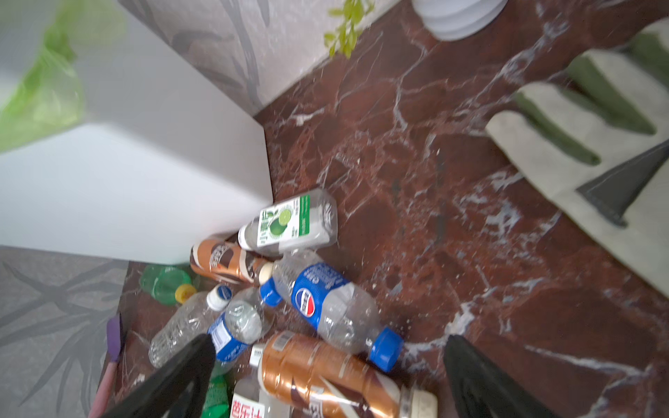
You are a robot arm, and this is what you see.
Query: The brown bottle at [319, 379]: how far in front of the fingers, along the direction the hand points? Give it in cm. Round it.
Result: 6 cm
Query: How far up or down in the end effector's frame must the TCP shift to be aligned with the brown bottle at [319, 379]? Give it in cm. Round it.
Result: down 13 cm
